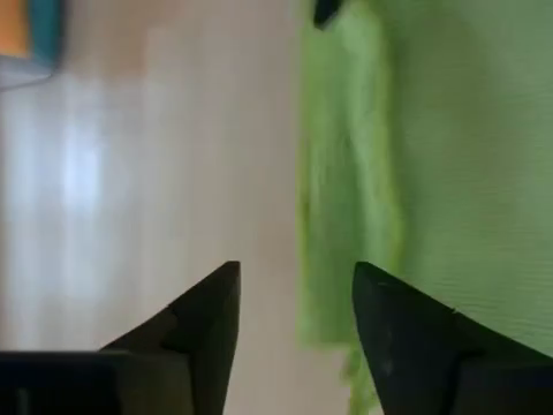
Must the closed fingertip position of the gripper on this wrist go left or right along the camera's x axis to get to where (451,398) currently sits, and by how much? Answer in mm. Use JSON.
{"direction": "right", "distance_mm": 22}

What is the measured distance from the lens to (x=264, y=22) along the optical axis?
0.17m

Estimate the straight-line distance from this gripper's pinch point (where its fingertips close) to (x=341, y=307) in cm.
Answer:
5.3

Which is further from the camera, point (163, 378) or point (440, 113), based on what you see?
point (440, 113)

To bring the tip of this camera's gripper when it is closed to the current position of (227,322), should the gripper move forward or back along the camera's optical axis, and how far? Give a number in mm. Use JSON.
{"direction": "back", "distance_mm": 33}

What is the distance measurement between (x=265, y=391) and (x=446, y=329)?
0.448 ft

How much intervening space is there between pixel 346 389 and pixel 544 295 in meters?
0.08

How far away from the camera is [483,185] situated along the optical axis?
126mm

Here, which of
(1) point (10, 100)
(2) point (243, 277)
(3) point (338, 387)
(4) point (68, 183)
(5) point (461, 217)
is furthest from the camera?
(1) point (10, 100)

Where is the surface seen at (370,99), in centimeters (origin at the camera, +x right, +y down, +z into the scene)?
(3.5, -4.0, 14.0)

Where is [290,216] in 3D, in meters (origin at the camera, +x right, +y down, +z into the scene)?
(0.006, 0.004, 0.165)

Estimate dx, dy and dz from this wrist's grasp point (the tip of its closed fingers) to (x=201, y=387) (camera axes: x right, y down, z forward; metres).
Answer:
(-0.018, 0.009, -0.050)

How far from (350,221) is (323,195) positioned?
0.01 meters

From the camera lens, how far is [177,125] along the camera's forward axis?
0.20 m

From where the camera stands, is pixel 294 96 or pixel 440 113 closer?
pixel 440 113

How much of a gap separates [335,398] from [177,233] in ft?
0.37

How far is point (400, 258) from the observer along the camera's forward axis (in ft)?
0.46

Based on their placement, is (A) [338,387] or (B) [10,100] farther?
(B) [10,100]

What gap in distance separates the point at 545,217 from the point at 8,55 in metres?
0.32

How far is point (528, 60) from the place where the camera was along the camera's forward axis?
117mm

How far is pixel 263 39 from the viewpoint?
0.17m

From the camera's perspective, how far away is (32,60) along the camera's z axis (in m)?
0.26

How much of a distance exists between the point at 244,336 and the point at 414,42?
0.15 meters

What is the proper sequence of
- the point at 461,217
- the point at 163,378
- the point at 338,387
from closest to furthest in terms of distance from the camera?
the point at 163,378 < the point at 461,217 < the point at 338,387

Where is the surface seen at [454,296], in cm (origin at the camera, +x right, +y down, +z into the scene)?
(6.2, 3.1, 13.2)

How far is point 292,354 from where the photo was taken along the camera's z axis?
169 mm

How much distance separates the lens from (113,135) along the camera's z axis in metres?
0.23
